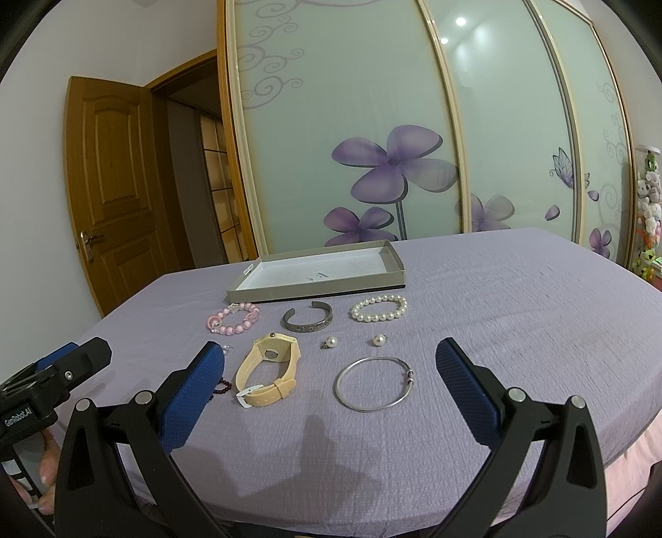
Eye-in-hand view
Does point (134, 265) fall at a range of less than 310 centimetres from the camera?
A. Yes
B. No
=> A
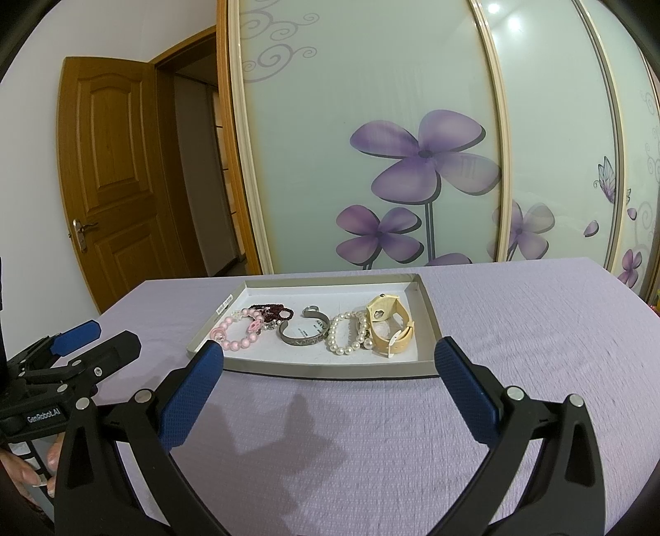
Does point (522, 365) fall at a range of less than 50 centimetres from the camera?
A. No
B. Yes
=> B
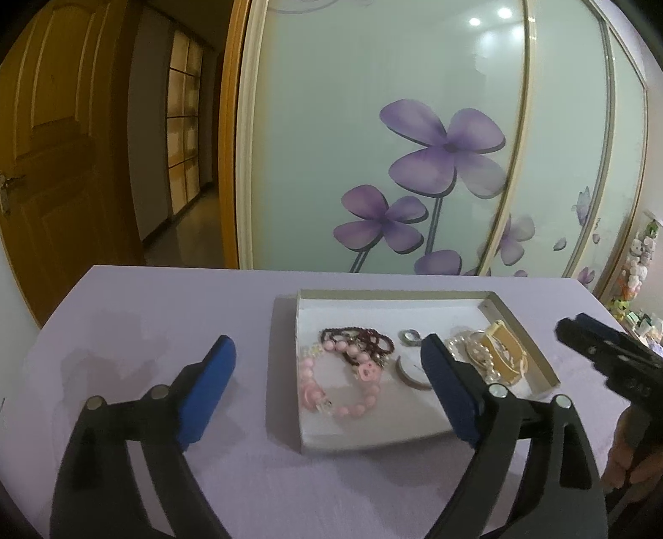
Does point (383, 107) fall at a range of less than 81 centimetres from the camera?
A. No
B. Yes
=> B
